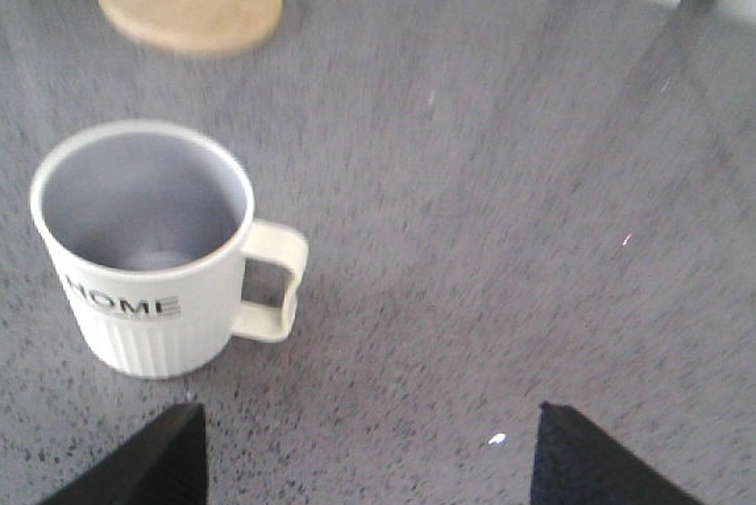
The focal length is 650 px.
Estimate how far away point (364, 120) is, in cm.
46.0
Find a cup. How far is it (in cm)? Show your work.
Pixel: (153, 177)
Edges: (122, 121), (221, 350)
Apparent size = sqrt((221 - 122)^2 + (350 - 121)^2) = 249 px
Physical size: about 11.6 cm
Distance from the camera = focal length * physical size / apparent size = 650 * 11.6 / 249 = 30.3 cm
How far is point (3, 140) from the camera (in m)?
0.39
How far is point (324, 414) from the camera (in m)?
0.33
